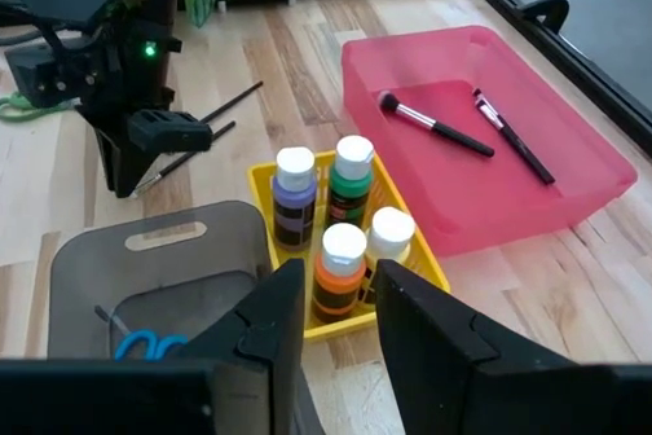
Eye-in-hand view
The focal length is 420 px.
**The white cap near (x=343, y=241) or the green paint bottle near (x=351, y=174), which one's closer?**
The white cap is the nearer one.

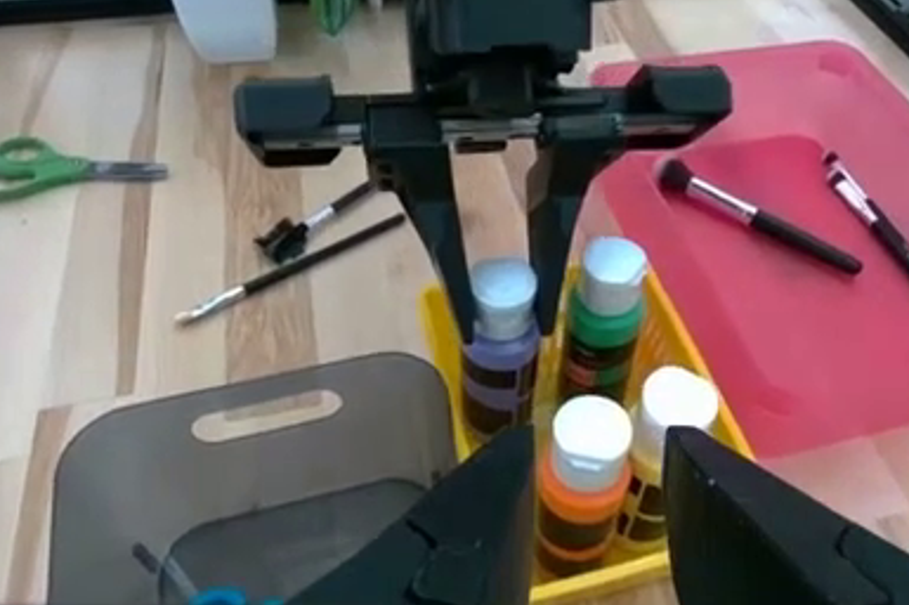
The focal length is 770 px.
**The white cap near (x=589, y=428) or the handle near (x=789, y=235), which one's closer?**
The white cap is the nearer one.

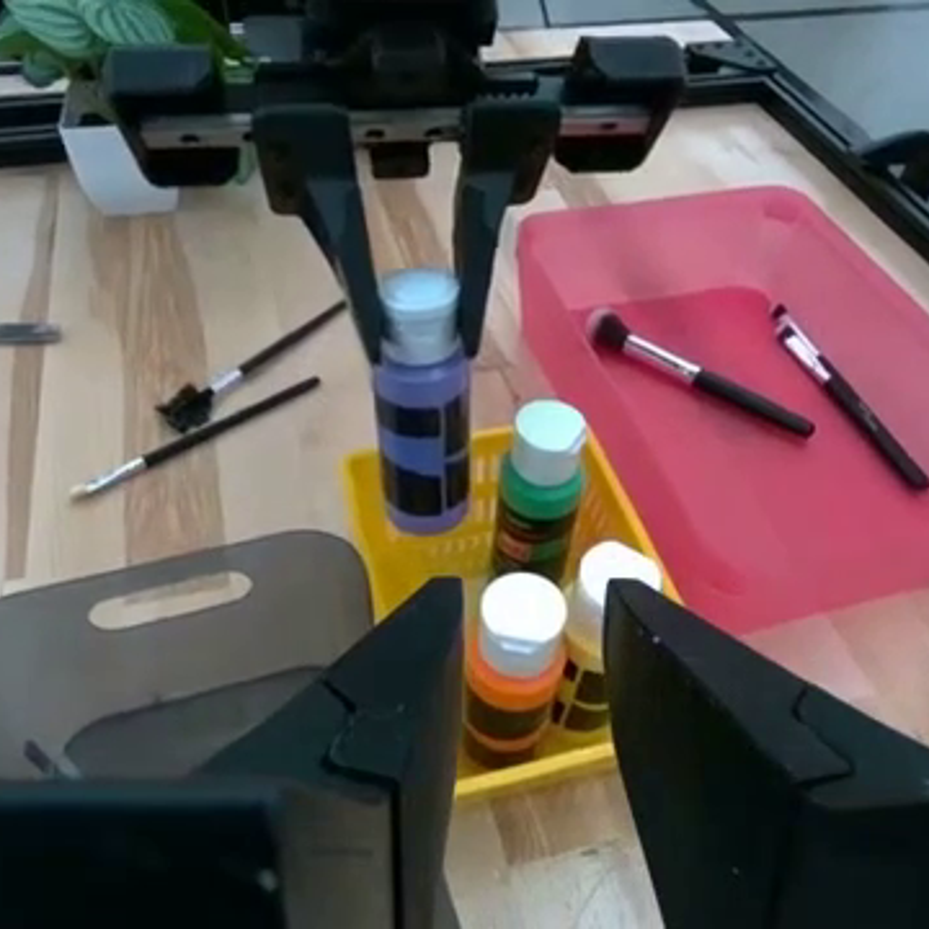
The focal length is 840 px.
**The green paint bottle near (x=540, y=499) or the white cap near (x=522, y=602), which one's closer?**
The white cap is the nearer one.

